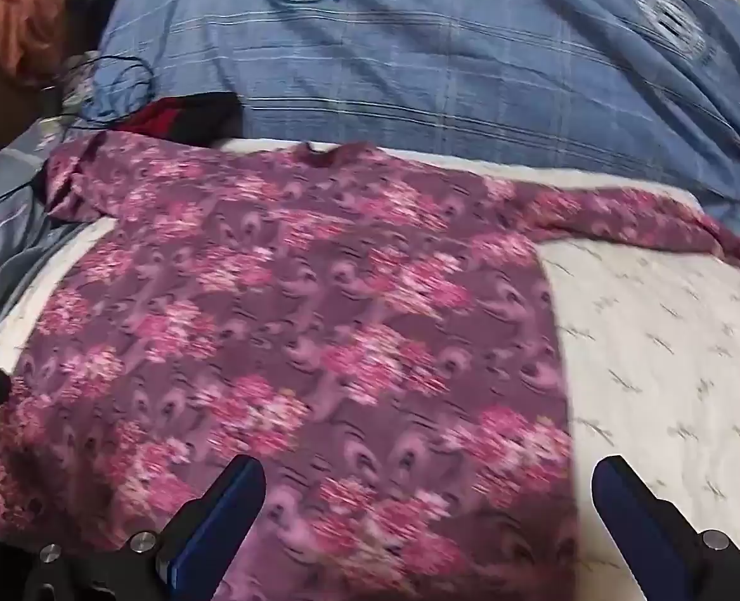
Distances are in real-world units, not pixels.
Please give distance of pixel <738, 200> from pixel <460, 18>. 48.0 cm.
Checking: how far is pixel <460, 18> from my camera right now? 39.4 cm.
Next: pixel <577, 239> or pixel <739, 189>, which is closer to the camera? Pixel <577, 239>.
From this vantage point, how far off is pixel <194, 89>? 49.3 cm.
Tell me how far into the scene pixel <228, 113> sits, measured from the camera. 50.1 cm.
